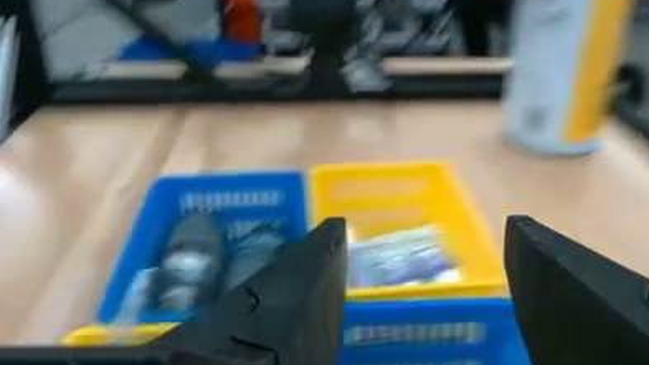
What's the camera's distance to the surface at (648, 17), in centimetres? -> It's roughly 449 cm from the lens.
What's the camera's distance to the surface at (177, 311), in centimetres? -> It's roughly 31 cm from the lens.
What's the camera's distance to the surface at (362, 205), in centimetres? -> It's roughly 43 cm from the lens.
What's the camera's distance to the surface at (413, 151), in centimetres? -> It's roughly 58 cm from the lens.
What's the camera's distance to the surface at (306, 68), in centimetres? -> It's roughly 73 cm from the lens.
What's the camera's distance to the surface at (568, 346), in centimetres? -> It's roughly 8 cm from the lens.
